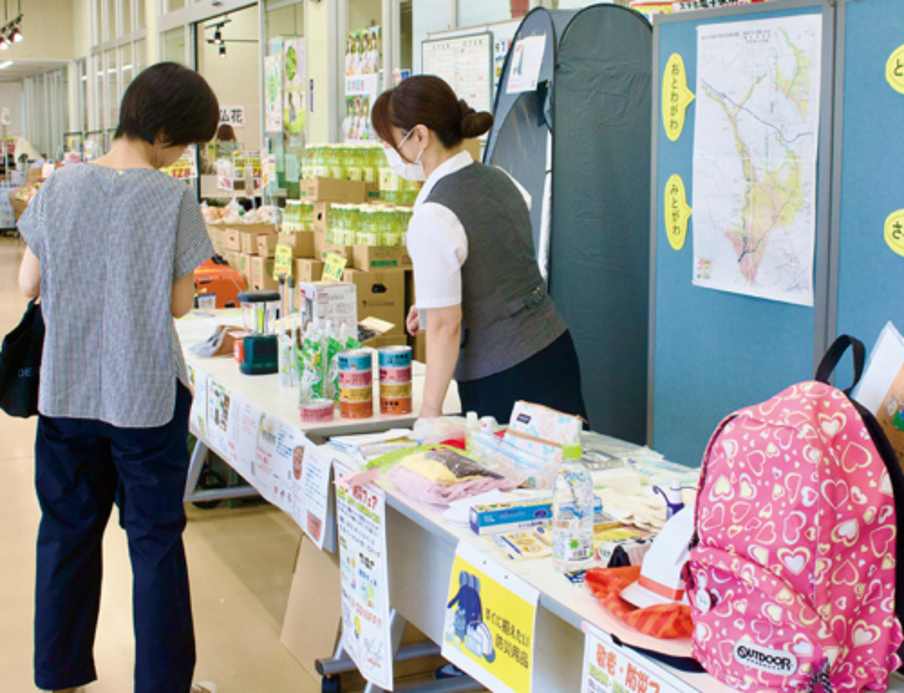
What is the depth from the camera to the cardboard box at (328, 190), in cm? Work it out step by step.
Opposite edges: (299, 188), (366, 192)
Physical size across the view ≈ 37.7 cm
Size in pixels = √((366 - 299)² + (192 - 188)²) = 67 px
Focal length ≈ 960 px
Distance = focal length × physical size / size in pixels = 960 × 37.7 / 67 = 540.2 cm
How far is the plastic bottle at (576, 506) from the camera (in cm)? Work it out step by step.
Opposite edges: (574, 443), (571, 570)
Physical size across the view ≈ 21.2 cm
Size in pixels = √((574 - 571)² + (570 - 443)²) = 127 px
Distance = focal length × physical size / size in pixels = 960 × 21.2 / 127 = 160.3 cm
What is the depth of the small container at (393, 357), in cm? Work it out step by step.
Opposite edges: (378, 356), (412, 356)
Physical size across the view ≈ 9.5 cm
Size in pixels = 412 - 378 = 34 px
Distance = focal length × physical size / size in pixels = 960 × 9.5 / 34 = 268.2 cm
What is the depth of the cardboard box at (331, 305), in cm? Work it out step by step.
Opposite edges: (300, 306), (357, 306)
Physical size across the view ≈ 18.2 cm
Size in pixels = 357 - 300 = 57 px
Distance = focal length × physical size / size in pixels = 960 × 18.2 / 57 = 306.5 cm
